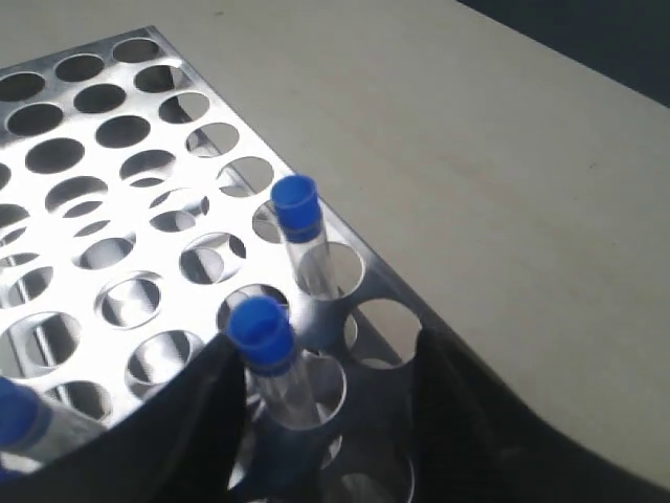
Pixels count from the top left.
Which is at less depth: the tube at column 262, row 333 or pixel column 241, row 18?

tube at column 262, row 333

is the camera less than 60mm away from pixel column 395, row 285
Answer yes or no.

no

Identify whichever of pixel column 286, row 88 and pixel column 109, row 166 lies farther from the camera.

pixel column 286, row 88

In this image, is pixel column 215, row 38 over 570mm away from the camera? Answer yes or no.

no

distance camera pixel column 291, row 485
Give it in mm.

114

